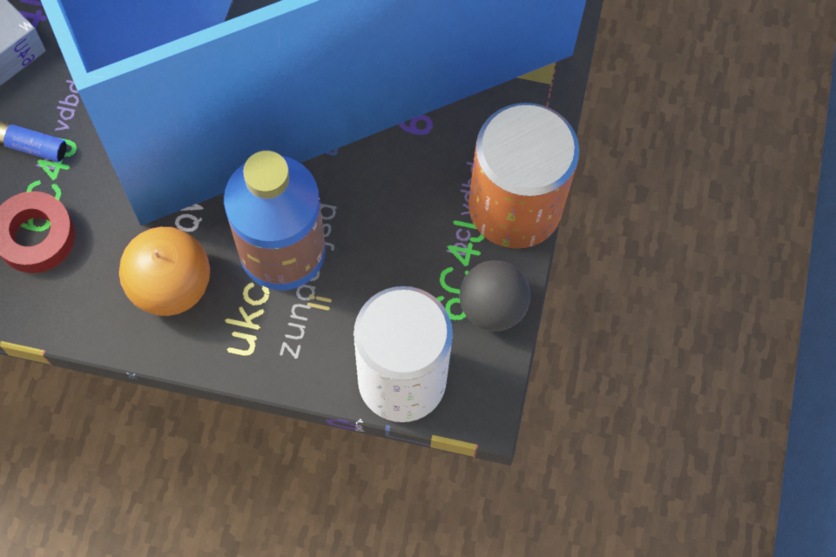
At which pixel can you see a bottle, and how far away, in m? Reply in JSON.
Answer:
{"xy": [276, 220], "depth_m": 0.912}

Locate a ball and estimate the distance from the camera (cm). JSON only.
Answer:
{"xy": [495, 295], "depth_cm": 96.2}

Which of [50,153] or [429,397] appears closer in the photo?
[429,397]

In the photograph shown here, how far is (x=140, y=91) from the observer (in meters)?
0.859

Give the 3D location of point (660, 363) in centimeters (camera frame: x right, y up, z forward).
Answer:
(30.9, -10.8, 167.6)

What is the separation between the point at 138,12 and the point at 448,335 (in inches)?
16.67

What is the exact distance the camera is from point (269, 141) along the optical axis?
99.8cm

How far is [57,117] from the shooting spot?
1.064 m

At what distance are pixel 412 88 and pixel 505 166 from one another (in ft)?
0.423

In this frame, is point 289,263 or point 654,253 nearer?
point 289,263

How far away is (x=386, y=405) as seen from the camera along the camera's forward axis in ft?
3.078

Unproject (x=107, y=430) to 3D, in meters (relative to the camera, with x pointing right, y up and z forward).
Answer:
(-0.386, -0.189, 1.632)

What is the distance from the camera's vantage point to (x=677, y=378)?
1669 mm

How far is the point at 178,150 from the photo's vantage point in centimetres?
95.1

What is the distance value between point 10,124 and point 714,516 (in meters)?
0.976

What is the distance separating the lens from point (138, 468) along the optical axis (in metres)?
1.616

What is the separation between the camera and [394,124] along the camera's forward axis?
106.4 cm

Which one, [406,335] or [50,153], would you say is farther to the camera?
[50,153]

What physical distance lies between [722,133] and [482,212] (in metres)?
0.890
